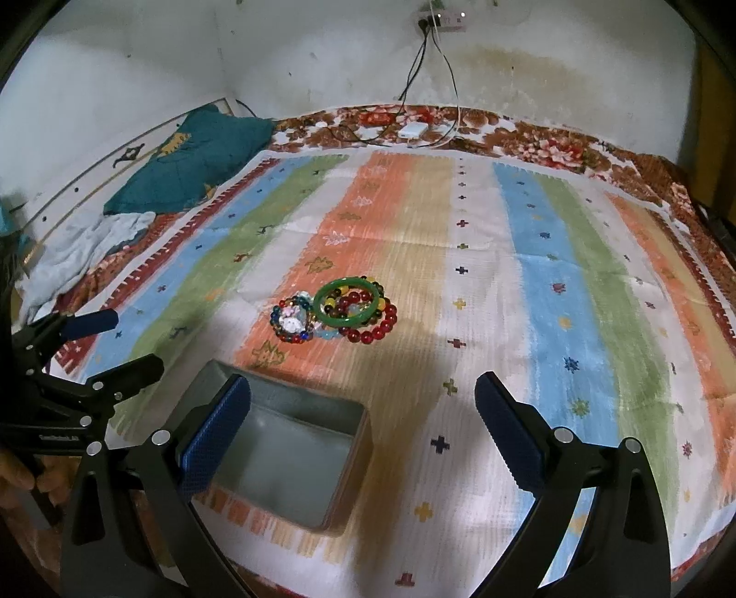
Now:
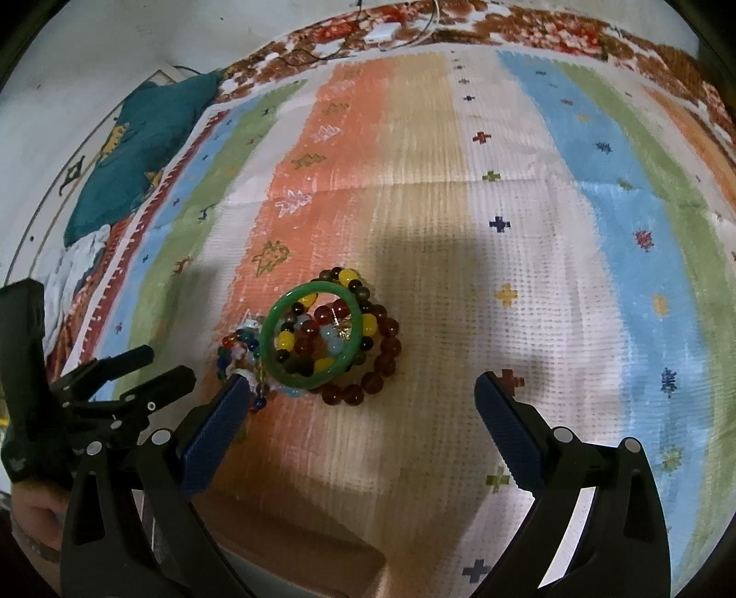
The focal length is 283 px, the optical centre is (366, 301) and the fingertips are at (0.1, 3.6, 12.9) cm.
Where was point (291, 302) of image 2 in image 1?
[334, 287]
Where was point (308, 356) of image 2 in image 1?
[343, 312]
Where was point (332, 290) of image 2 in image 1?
[361, 284]
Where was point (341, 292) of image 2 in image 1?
[366, 286]
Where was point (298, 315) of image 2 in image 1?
[337, 294]
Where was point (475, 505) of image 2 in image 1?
[436, 398]
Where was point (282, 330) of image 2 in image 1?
[328, 298]
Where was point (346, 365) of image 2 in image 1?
[364, 320]
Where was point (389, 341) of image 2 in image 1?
[390, 315]
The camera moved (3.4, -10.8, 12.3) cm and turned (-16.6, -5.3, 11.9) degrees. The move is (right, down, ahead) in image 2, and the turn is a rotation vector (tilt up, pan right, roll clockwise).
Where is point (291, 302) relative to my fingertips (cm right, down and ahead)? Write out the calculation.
Match in image 1: (334, 287)
Lens distortion: small
Without the rotation = (334, 287) rotated by (16.6, 5.3, -11.9) degrees = (348, 207)
Parallax in y = 207 − 302 = -95 px
Pixels from centre = 207 − 301 = -94 px
Depth = (focal length × move down − pixels from centre × move ahead) / parallax = (283 × (-10.8) − (-94) × 12.3) / (-95) = (-3056.4 − (-1156.2)) / (-95) = -1900.2 / (-95) = 20.0 cm
Right of the camera ≈ -5.5 cm
Down from the camera ≈ 0.1 cm
From the fingertips = (right, down, depth) − fingertips = (-5.5, 0.1, 20.0) − (0.1, 3.6, 12.9) = (-5.6, -3.5, 7.1) cm
Would closing now pinch that exact spot? no
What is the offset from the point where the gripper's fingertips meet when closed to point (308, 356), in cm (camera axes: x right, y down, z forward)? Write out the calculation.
Match in image 1: (343, 312)
Lens distortion: small
Without the rotation = (343, 312) rotated by (16.6, 5.3, -11.9) degrees = (363, 231)
Parallax in y = 231 − 356 = -125 px
Pixels from centre = 231 − 301 = -70 px
Depth = (focal length × move down − pixels from centre × move ahead) / parallax = (283 × (-10.8) − (-70) × 12.3) / (-125) = (-3056.4 − (-861)) / (-125) = -2195.4 / (-125) = 17.6 cm
Right of the camera = (x − centre x) × depth / focal length = (308 − 366) × 17.6 / 283 = -3.6 cm
Down from the camera = (y − centre y) × depth / focal length = (356 − 301) × 17.6 / 283 = 3.4 cm
From the fingertips = (right, down, depth) − fingertips = (-3.6, 3.4, 17.6) − (0.1, 3.6, 12.9) = (-3.7, -0.2, 4.7) cm
Would closing now pinch that exact spot? no
